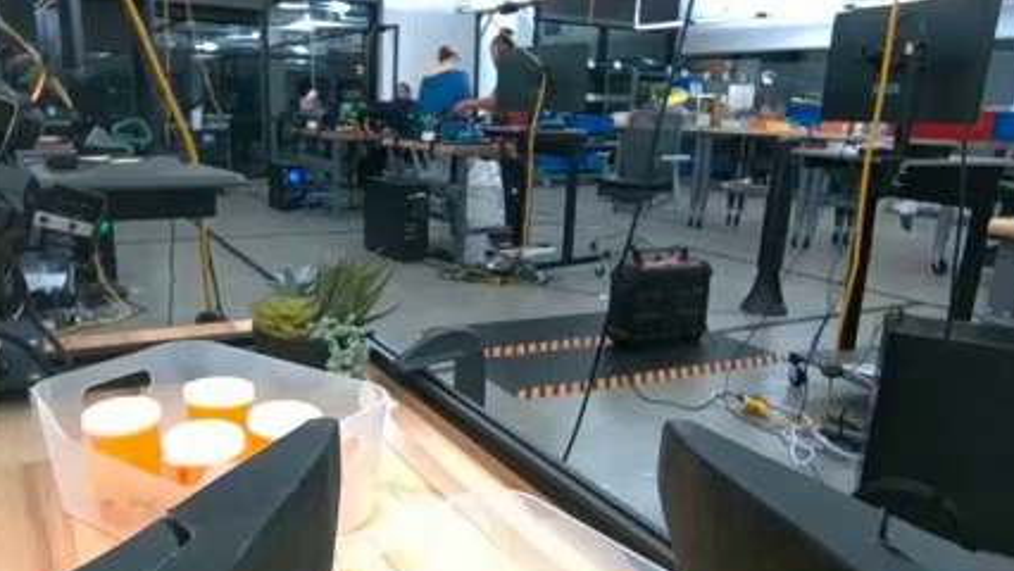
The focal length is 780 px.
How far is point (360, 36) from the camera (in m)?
5.611
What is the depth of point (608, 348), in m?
3.618
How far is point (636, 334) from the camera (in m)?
3.582
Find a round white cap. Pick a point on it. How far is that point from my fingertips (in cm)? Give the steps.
Where the fingertips would meet: pixel (511, 447), depth ≈ 10.9 cm
Round white cap: pixel (127, 415), depth ≈ 47.9 cm
Ahead = object depth − fingertip depth = 47.9 − 10.9 = 37.0 cm
Right of the fingertips ≈ -20.2 cm
Down from the fingertips ≈ 4.3 cm
Straight-line distance = √(ahead² + right² + down²) = √(37.0² + (-20.2)² + 4.3²) = 42.4 cm
